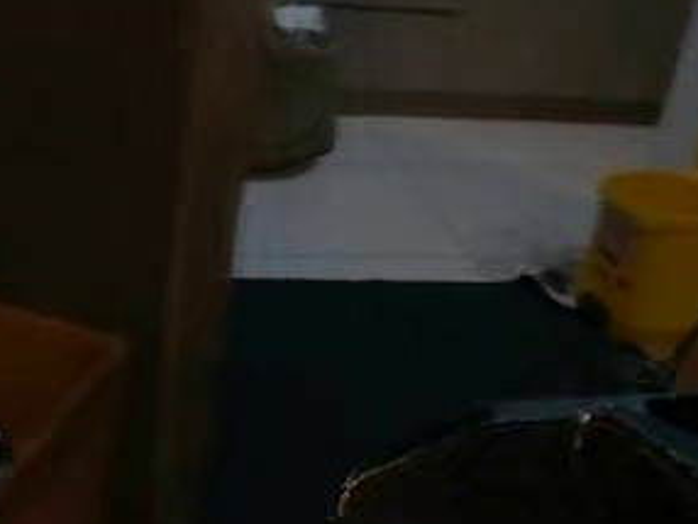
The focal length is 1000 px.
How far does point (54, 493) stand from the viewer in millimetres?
565

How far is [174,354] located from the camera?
3.002ft

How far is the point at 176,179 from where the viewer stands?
840mm

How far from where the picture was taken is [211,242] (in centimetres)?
88.0

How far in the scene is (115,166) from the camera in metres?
0.82

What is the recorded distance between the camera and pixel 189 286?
2.928 feet
